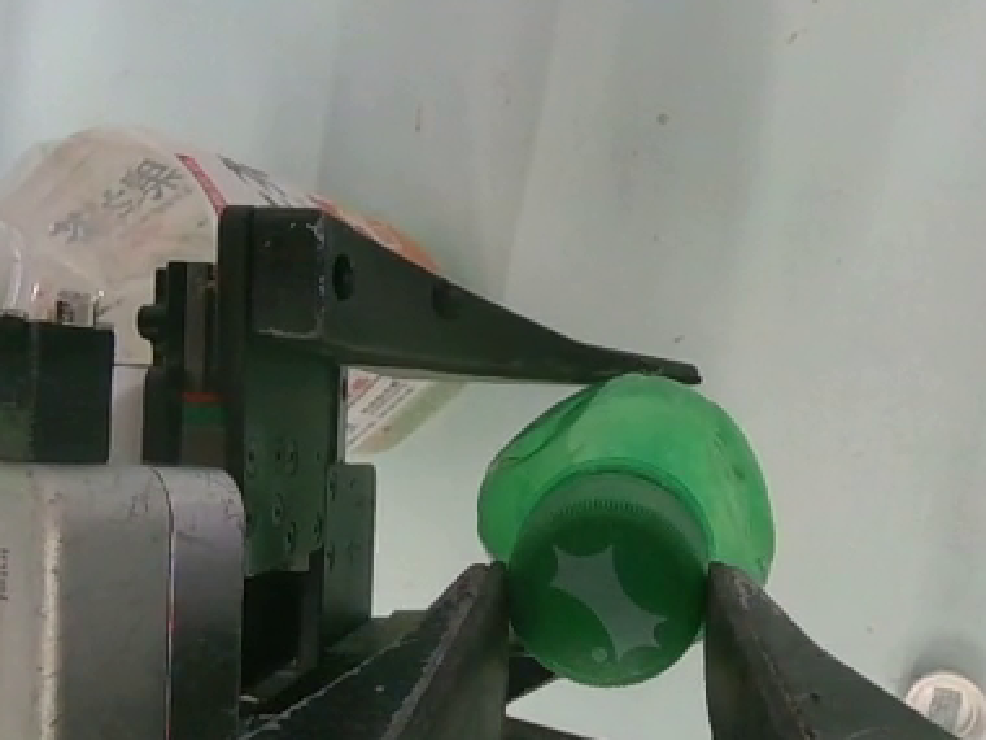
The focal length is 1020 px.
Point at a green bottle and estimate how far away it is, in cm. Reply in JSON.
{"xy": [629, 489], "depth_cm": 15.2}
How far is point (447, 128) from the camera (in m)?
0.421
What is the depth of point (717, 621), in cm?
13.3
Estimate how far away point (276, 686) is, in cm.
18.6
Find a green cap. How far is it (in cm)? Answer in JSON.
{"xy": [611, 559], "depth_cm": 14.9}
